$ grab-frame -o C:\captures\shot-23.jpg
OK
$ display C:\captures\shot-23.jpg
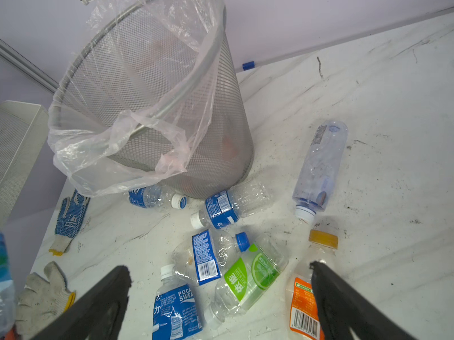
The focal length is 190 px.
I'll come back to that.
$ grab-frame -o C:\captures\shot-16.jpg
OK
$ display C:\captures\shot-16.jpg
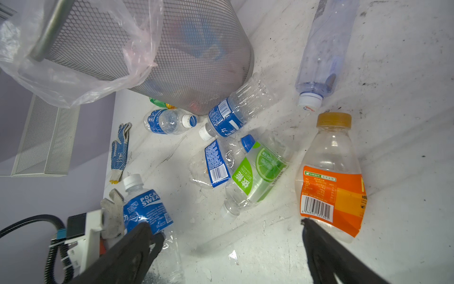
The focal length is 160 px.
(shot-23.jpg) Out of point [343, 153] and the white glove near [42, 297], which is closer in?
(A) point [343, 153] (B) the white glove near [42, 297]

A

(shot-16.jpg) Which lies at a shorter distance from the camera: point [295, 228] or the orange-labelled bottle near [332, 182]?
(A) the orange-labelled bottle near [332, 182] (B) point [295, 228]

A

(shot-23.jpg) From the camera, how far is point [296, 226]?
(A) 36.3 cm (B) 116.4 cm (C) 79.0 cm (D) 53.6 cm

A

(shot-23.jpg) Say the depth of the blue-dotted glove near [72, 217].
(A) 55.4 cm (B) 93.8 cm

A

